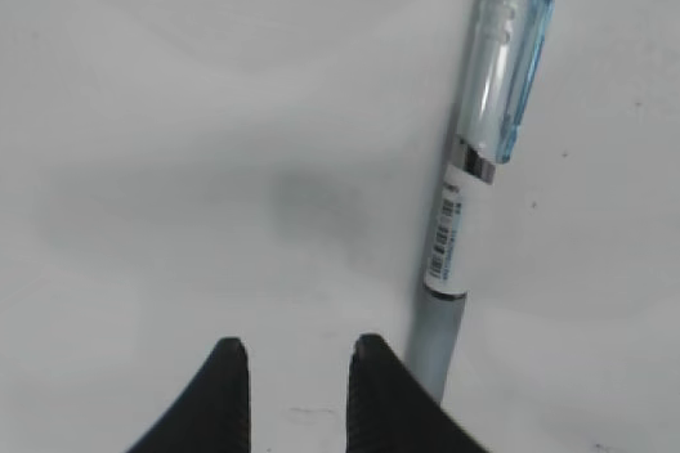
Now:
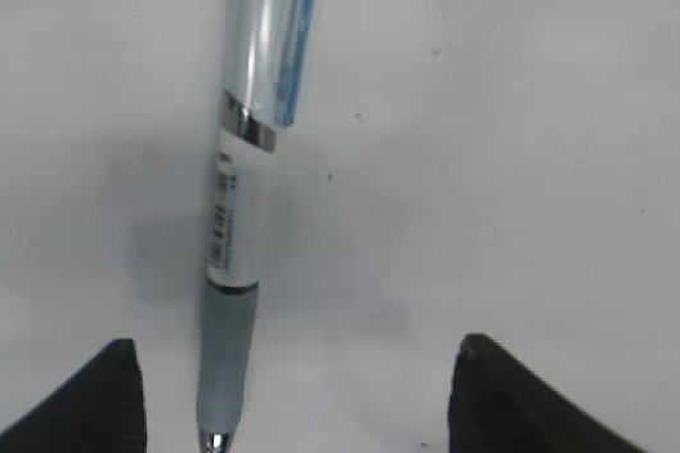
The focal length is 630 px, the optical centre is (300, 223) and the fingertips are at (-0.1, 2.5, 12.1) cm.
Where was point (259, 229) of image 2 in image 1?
[473, 247]
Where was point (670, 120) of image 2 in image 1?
out of view
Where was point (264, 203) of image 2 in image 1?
[481, 226]
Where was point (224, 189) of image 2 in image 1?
[450, 214]
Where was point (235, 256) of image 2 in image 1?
[452, 269]
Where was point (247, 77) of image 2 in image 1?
[477, 124]
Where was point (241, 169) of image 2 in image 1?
[465, 197]
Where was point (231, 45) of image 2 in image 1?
[465, 98]
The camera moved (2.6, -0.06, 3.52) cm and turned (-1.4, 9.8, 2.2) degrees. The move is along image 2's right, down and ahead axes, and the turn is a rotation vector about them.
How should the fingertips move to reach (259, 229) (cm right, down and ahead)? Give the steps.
Match in image 1: (473, 247)
Lens distortion: small
Without the rotation = (473, 247) rotated by (1.4, -9.8, -2.2) degrees = (362, 227)
Shift in x = 362 - 259 = 103 px
Pixels from centre = 362 - 300 = 62 px
Depth = (focal length · move right - pixels from centre · move ahead) / shift = (630 · 2.6 - 62 · 3.52) / 103 = (1638 - 218.24) / 103 = 1419.76 / 103 = 13.8 cm
Right of the camera = (x - centre x) · depth / focal length = (259 - 300) · 13.8 / 630 = -0.9 cm
Down from the camera = (y - centre y) · depth / focal length = (229 - 223) · 13.8 / 630 = 0.1 cm
From the fingertips = (right, down, depth) - fingertips = (-0.9, 0.1, 13.8) - (-0.1, 2.5, 12.1) = (-0.8, -2.4, 1.7) cm
Would the fingertips close on that exact spot? no
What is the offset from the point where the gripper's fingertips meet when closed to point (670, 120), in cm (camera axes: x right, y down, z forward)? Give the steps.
Match in image 1: out of view, so can't triangulate
Depth by eye ≈ 14.2 cm
Right of the camera = (x - centre x) · depth / focal length = (670 - 300) · 14.2 / 630 = 8.3 cm
Down from the camera = (y - centre y) · depth / focal length = (120 - 223) · 14.2 / 630 = -2.3 cm
From the fingertips = (right, down, depth) - fingertips = (8.3, -2.3, 14.2) - (-0.1, 2.5, 12.1) = (8.4, -4.8, 2.1) cm
Would the fingertips close on that exact spot? no
